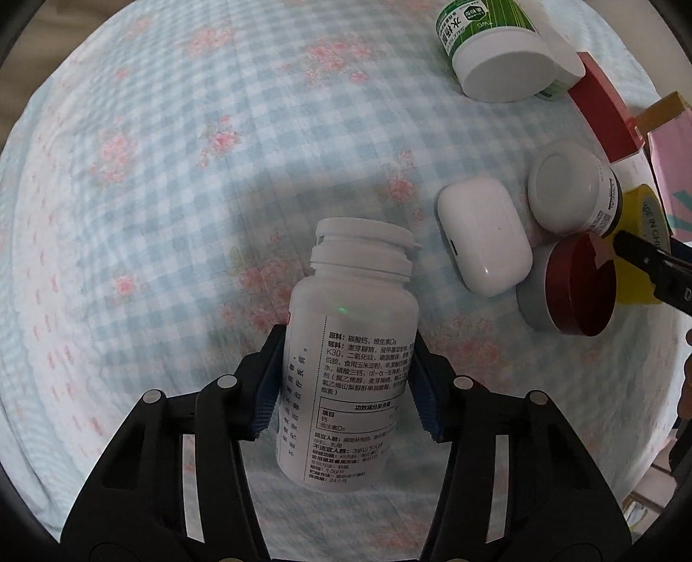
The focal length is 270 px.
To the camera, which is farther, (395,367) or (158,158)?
(158,158)

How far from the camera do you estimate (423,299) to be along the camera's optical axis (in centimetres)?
14.5

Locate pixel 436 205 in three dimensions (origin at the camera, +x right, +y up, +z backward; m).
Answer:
(0.055, 0.040, -0.147)

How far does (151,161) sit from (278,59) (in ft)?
0.40

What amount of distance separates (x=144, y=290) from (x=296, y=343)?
126 mm

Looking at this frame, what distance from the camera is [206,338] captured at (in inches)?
5.45

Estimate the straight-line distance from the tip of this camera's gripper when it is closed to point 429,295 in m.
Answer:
0.06

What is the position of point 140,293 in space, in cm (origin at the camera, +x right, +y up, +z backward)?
(-13.5, -1.3, -13.8)

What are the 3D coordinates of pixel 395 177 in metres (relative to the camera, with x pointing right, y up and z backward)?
(0.030, 0.057, -0.147)

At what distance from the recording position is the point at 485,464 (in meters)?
0.04

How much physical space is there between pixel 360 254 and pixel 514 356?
0.445 ft

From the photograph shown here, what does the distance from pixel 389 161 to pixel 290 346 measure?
11.9cm

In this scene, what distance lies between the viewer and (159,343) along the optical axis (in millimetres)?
137

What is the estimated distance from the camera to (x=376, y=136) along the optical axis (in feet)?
0.48

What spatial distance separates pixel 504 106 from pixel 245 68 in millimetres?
209

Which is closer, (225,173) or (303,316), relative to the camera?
(303,316)

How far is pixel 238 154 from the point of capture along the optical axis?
144 millimetres

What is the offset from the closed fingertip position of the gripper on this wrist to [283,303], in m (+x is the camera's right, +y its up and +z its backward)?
(-0.032, 0.019, -0.008)

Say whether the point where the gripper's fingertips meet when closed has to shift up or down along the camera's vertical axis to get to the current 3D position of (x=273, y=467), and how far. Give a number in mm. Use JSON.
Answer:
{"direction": "down", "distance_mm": 93}

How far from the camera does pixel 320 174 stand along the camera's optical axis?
0.15m

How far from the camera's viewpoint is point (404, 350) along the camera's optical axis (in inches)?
3.49

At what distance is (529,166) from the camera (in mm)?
151

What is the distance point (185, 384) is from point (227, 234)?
0.328 ft

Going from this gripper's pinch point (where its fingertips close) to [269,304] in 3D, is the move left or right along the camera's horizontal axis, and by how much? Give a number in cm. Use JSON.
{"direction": "left", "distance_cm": 4.0}
